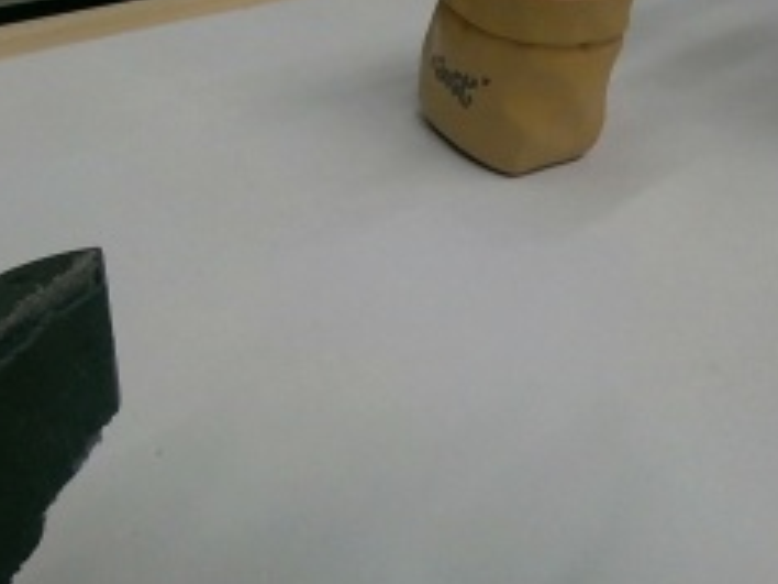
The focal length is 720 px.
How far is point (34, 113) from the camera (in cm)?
31.0
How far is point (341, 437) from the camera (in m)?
0.191
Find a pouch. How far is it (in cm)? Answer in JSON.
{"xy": [522, 47], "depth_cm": 26.6}
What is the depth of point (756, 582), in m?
0.168
